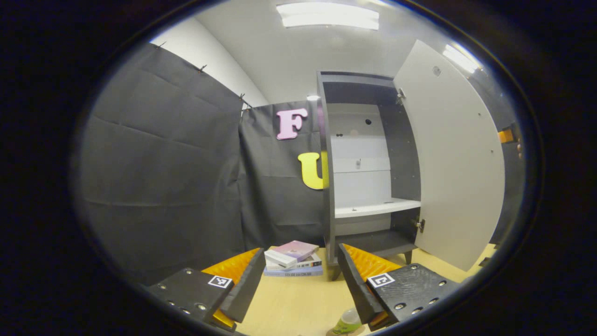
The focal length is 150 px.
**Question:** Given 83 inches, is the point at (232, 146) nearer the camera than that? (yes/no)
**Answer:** yes

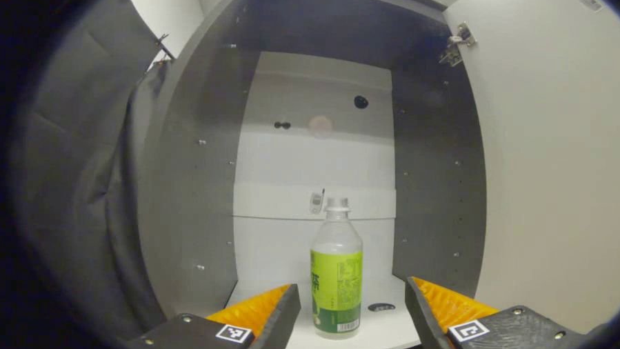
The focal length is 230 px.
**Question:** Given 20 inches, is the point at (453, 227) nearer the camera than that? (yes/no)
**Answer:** yes

